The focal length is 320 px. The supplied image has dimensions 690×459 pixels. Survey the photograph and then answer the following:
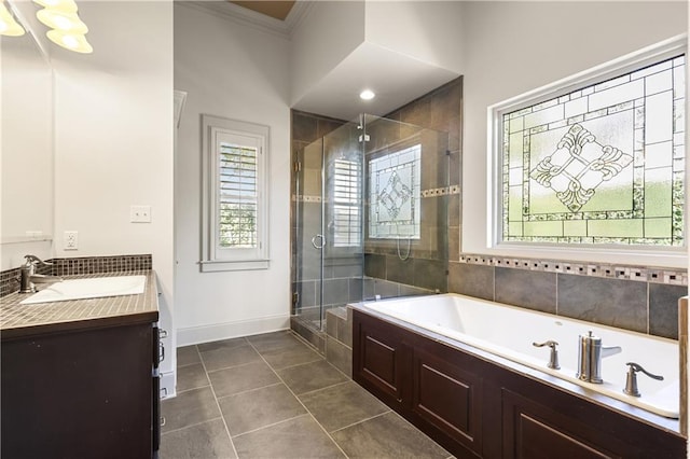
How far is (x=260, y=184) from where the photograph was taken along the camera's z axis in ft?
11.3

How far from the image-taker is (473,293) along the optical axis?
2738mm

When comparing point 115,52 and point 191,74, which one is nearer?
point 115,52

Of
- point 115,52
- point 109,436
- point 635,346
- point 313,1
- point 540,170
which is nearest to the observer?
point 109,436

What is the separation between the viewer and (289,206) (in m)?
3.66

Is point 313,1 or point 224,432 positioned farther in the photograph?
point 313,1

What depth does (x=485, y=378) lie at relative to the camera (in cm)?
146

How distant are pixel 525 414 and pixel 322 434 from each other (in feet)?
3.42

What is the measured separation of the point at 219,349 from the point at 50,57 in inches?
97.2

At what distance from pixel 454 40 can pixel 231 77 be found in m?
2.20

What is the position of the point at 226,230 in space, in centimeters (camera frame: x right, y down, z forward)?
(-122, 1, 330)

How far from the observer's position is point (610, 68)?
1987 mm

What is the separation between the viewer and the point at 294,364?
266 centimetres

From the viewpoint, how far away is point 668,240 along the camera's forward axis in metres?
1.78

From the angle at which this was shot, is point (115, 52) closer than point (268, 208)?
Yes

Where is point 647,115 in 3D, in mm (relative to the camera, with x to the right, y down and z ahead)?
(1762, -663, 1862)

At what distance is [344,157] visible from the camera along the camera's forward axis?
3.45 metres

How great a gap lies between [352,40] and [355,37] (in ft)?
0.15

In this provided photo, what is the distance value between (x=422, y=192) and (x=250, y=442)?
255 cm

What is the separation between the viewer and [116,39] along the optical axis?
2.03 m

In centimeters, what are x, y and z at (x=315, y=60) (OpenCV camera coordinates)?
(-29, -162, 307)

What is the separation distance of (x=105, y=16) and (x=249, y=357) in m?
2.68

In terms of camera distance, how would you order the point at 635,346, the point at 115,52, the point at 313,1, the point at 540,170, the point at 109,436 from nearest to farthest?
the point at 109,436 → the point at 635,346 → the point at 115,52 → the point at 540,170 → the point at 313,1
